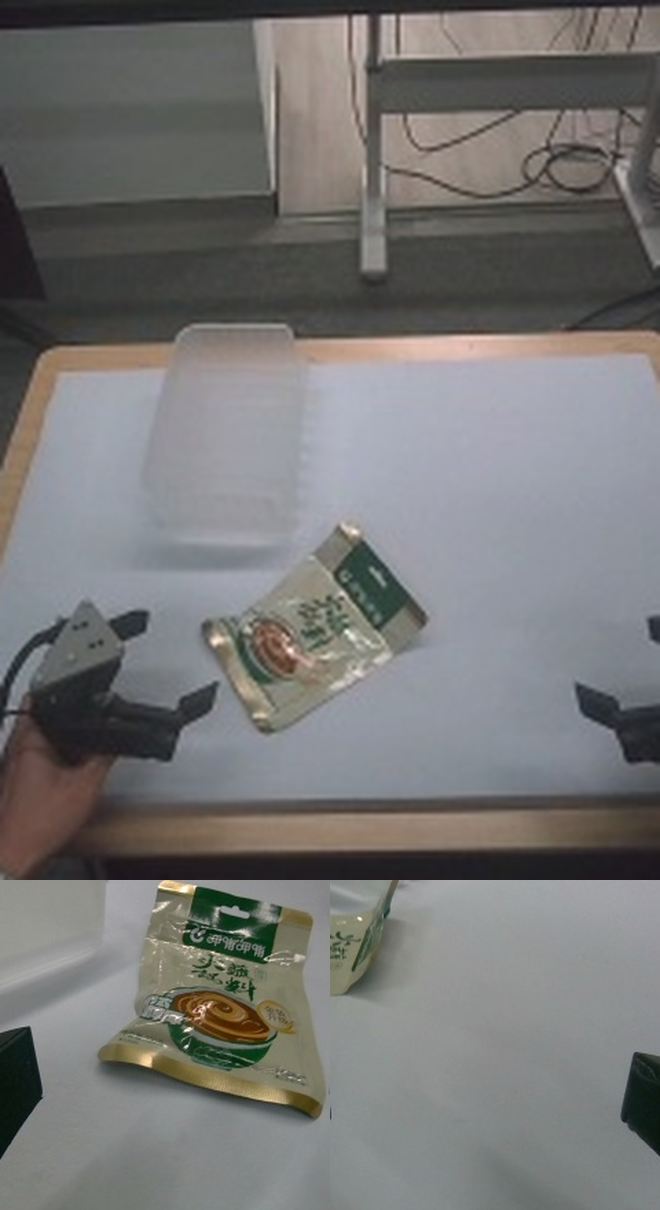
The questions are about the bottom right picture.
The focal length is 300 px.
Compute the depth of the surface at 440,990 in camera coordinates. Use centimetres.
Estimated at 24.0 centimetres.

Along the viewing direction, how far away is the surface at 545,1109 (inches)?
Close to 7.0 inches.

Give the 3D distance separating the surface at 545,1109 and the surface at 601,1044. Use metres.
About 0.062 metres apart.

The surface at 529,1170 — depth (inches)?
It's about 6.1 inches away.

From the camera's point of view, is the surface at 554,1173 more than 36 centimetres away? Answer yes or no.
no

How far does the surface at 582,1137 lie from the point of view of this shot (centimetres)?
The camera is 16.8 centimetres from the surface at 582,1137.

